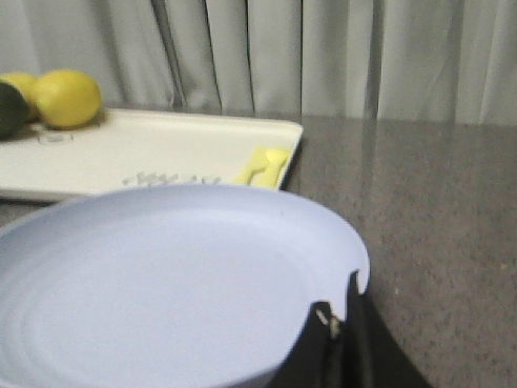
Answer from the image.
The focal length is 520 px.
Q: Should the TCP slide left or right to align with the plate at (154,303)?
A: The plate at (154,303) lies to the gripper's left.
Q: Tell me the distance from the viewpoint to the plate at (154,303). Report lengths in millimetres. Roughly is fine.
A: Looking through the camera, the plate at (154,303) is about 306 mm away.
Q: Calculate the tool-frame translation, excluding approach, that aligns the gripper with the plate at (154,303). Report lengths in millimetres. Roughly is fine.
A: Aligning the claw with the plate at (154,303) in the gripper frame takes 109 mm to the left and 95 mm down.
